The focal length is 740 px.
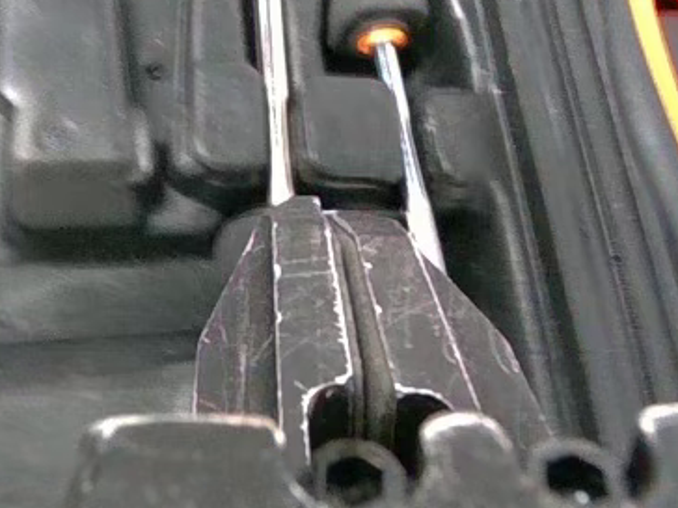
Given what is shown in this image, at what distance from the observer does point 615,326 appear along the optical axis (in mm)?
120

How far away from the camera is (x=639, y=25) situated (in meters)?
0.139

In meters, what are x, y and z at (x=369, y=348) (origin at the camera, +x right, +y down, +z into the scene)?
(0.003, 0.009, 0.069)

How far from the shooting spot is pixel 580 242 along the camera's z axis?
0.403 feet

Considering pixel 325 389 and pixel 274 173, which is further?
pixel 274 173

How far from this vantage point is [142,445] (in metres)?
0.050

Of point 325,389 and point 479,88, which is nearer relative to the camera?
point 325,389

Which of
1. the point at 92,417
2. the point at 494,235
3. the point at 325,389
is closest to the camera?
the point at 325,389

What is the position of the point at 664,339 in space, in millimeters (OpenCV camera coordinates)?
(51, 13, 121)

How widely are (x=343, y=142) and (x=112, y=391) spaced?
53 mm

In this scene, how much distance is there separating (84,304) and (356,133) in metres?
0.052

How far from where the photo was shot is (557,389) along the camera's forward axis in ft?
0.389

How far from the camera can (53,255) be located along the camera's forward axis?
11.6 cm

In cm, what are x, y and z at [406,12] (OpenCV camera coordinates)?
(1.2, -4.4, 13.2)

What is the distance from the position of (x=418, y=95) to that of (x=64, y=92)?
6.1 centimetres

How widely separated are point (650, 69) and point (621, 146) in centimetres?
1.8

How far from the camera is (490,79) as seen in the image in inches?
5.20

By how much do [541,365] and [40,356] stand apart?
0.249 feet

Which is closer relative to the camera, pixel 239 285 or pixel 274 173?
pixel 239 285

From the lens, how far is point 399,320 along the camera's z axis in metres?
0.071

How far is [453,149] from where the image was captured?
0.127 metres

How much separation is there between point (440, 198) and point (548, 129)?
0.072ft

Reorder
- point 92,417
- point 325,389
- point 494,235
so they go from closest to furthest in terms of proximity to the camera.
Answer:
1. point 325,389
2. point 92,417
3. point 494,235
